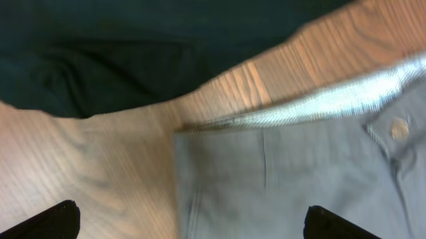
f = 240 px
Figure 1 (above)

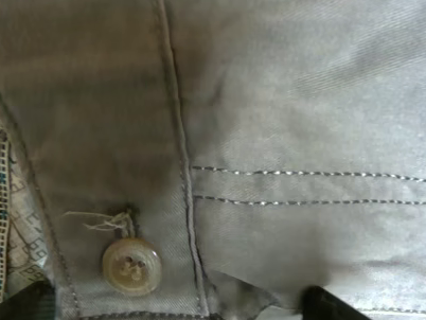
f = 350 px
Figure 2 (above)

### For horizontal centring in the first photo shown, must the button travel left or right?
Left.

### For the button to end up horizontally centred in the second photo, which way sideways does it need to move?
Right.

